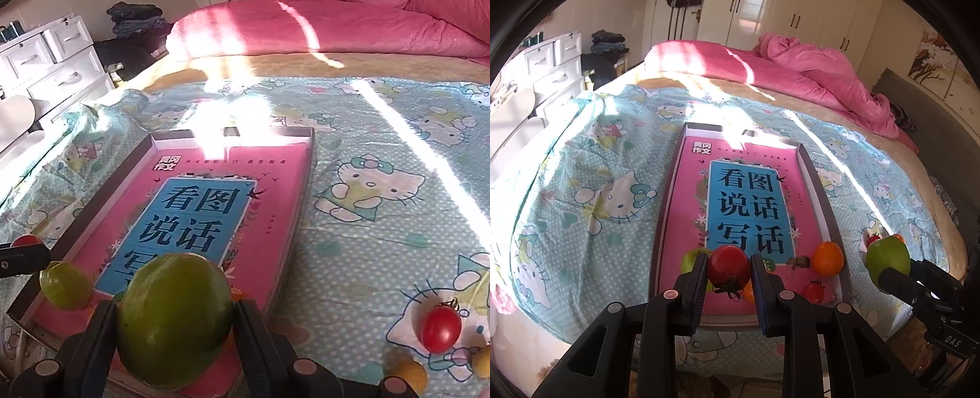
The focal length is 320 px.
When the cartoon-cat bedsheet located at (386,185) and the large green fruit located at (174,320) are compared by camera distance, the farther is the cartoon-cat bedsheet.
From the large green fruit located at (174,320) to the cartoon-cat bedsheet located at (386,185) it is 0.277 m.
The distance between the camera and the surface at (230,257) comes out to 0.262 m.
The z-distance from the camera to the surface at (0,332) is 0.233 m.
Depth-wise, of the surface at (368,245) and the surface at (333,84), the nearer is the surface at (368,245).
When the surface at (210,231) and the surface at (365,129) are compared by distance to the camera, the closer is the surface at (210,231).
